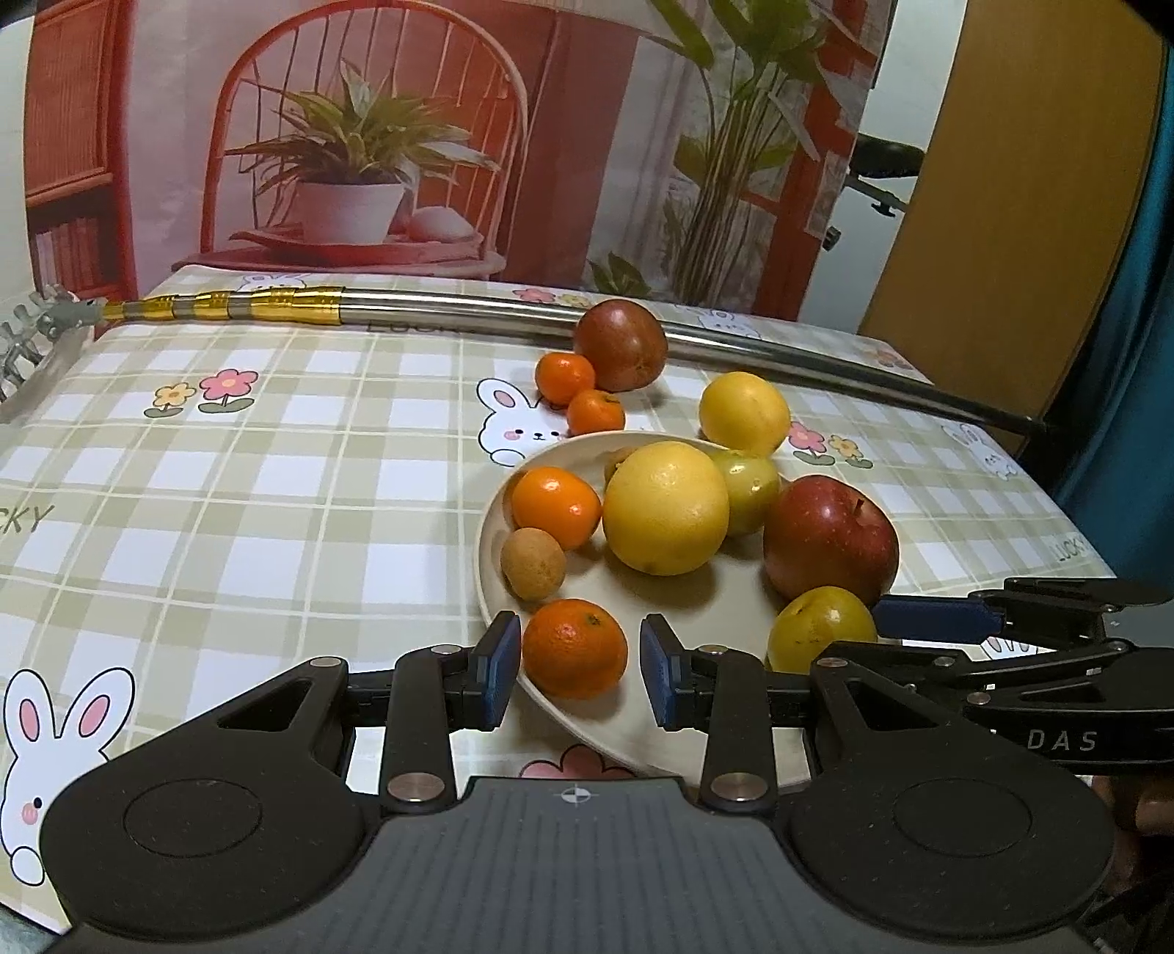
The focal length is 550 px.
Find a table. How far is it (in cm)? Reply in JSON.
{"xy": [221, 470], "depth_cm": 24.3}
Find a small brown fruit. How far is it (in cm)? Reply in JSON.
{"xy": [534, 563], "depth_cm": 20.9}
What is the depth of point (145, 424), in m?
0.253
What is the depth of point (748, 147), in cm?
63.3
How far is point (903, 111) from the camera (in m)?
0.865
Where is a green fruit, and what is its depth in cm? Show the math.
Position in the image: (749, 481)
Edge pixels: (742, 453), (759, 529)
Apparent size = √((759 - 742)² + (529 - 453)²) = 78 px
Actual size ≈ 3.9 cm
Distance from the camera = focal length × actual size / apparent size = 550 × 3.9 / 78 = 27.5 cm
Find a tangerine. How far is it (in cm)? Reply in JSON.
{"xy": [574, 648], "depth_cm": 16.1}
